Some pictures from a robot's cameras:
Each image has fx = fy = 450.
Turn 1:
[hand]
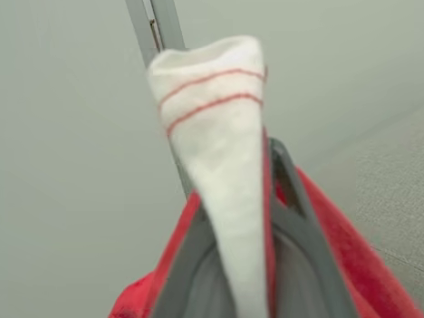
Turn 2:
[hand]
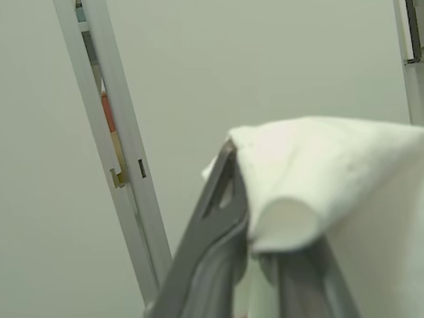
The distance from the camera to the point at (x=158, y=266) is 85.8 centimetres.
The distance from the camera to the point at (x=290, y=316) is 6.6 centimetres.
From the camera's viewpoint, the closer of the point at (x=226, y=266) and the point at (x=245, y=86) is the point at (x=226, y=266).
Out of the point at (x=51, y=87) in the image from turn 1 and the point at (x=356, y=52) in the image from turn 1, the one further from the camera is the point at (x=356, y=52) in the image from turn 1.
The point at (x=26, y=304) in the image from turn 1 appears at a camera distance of 73.1 centimetres.
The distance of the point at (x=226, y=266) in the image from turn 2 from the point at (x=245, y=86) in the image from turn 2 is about 90.8 centimetres.
